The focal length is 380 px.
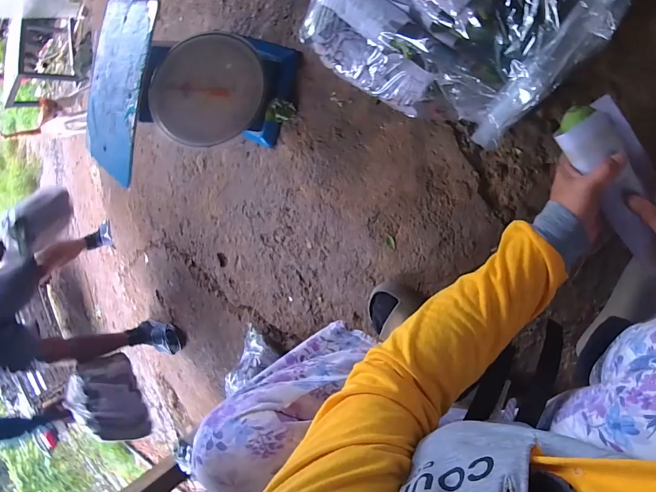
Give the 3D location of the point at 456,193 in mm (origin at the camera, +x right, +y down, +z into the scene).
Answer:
(188, -81, 543)

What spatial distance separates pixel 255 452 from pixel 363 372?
0.151m

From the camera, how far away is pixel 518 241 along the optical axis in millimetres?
336

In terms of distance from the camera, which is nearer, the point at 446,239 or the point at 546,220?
the point at 546,220

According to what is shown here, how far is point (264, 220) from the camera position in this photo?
0.796 meters

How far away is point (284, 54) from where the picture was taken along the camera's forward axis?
642 millimetres

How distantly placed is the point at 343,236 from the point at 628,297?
0.484m

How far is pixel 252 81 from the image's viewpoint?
622mm

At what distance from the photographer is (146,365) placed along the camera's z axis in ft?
5.905

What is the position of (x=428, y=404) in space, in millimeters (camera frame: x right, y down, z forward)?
(84, 138, 303)

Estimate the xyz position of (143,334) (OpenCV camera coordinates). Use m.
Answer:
(-0.676, 0.290, 1.227)

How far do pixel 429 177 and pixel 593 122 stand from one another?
278 mm

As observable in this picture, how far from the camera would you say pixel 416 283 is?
639 millimetres

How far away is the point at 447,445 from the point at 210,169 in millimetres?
794

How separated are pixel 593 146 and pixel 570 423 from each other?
27.7 cm

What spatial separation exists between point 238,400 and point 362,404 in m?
0.193

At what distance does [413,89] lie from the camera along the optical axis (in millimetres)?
412

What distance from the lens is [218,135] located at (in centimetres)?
65.8

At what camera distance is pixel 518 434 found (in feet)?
0.658
